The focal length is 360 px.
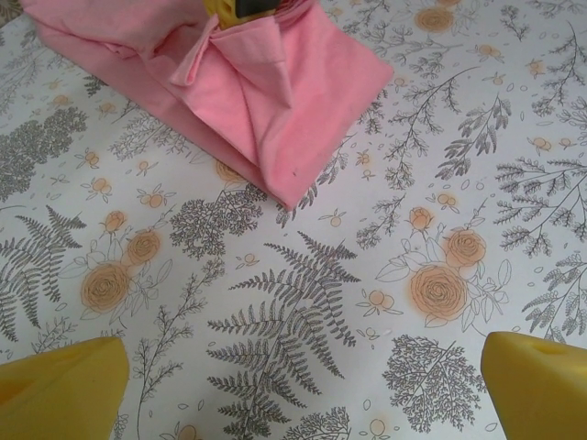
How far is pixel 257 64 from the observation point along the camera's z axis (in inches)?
9.95

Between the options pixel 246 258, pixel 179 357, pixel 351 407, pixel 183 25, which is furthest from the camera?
pixel 183 25

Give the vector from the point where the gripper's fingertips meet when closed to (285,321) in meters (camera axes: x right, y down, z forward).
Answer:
(-0.010, 0.037, 0.160)

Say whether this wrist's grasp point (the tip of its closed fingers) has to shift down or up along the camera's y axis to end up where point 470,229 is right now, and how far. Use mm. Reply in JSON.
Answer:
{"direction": "up", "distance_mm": 27}

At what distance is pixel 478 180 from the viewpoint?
28.7cm

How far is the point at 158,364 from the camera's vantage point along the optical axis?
250 mm

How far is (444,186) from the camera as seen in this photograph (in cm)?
28.7

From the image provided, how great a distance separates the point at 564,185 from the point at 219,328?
0.939 ft

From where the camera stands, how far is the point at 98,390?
3.27 inches

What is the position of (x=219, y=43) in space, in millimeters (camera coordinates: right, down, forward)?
(-54, -125, 251)

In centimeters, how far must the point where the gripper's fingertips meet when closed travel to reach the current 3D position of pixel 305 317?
16.4

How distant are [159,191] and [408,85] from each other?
250mm

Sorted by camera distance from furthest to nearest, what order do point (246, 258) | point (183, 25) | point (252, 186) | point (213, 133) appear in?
1. point (183, 25)
2. point (213, 133)
3. point (252, 186)
4. point (246, 258)

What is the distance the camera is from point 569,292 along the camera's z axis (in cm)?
24.2

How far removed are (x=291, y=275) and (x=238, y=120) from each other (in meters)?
0.131

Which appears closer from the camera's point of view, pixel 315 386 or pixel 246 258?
pixel 315 386

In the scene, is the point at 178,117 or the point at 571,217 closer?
the point at 571,217

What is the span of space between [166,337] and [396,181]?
215mm

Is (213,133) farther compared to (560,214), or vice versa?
(213,133)

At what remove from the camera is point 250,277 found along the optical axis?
10.66 inches

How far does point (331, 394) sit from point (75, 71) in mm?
422

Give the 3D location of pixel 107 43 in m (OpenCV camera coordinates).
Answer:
(-0.210, -0.197, 0.392)

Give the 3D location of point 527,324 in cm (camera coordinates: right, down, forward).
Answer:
(15.5, 7.0, 23.7)

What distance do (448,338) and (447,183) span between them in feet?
0.398

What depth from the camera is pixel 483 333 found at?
0.778 ft

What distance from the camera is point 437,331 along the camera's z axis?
24.1 centimetres

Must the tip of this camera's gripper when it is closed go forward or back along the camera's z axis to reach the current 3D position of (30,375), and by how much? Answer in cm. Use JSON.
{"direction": "back", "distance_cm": 2.2}
